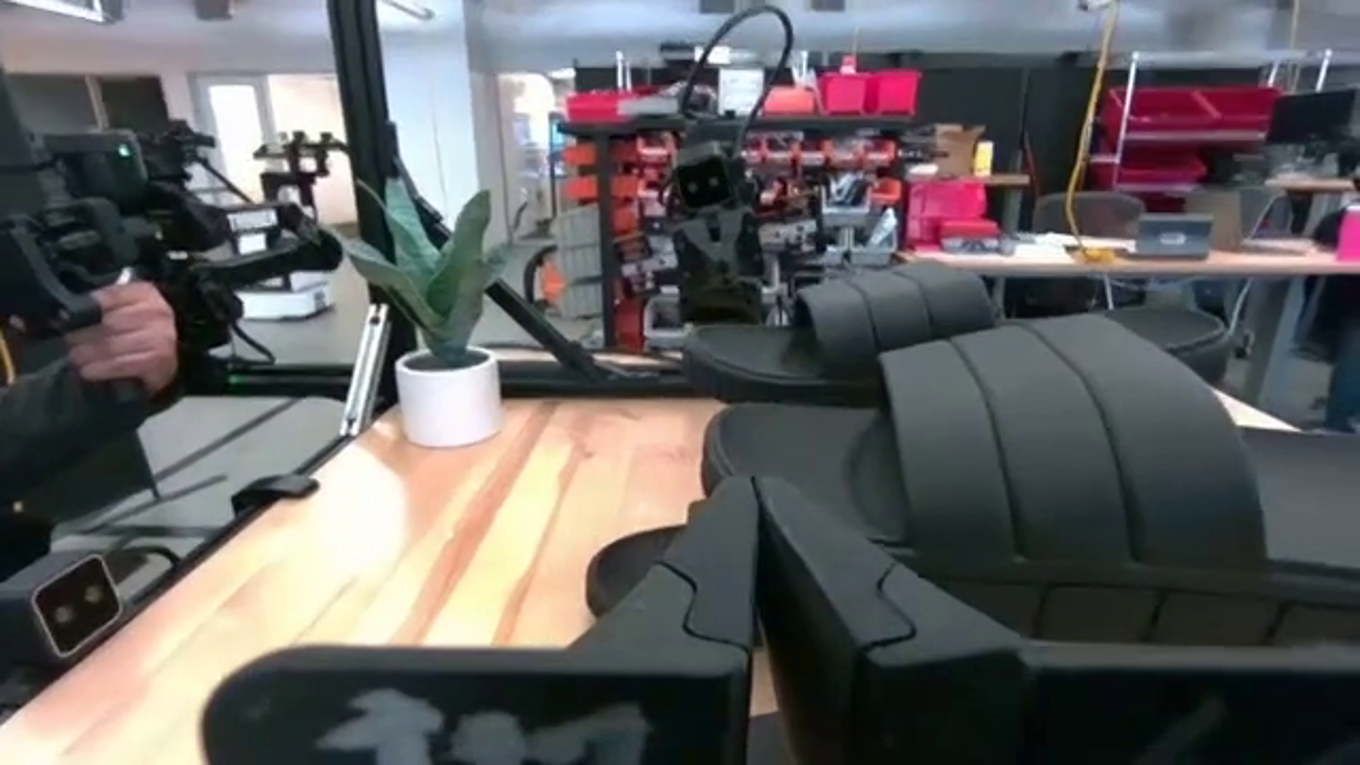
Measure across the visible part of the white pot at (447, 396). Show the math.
True span ≈ 8.8 cm
Edges: (401, 402), (498, 392)
Apparent span = √((498 - 401)² + (402 - 392)²) = 98 px
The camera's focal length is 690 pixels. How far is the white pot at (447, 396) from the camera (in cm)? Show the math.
Distance = focal length × true span / apparent span = 690 × 8.8 / 98 = 62.0 cm
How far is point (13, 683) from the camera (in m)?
0.36
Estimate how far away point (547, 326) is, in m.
0.75
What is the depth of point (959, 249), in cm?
217.4
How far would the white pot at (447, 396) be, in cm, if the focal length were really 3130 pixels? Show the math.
Distance = focal length × true span / apparent span = 3130 × 8.8 / 98 = 281.1 cm
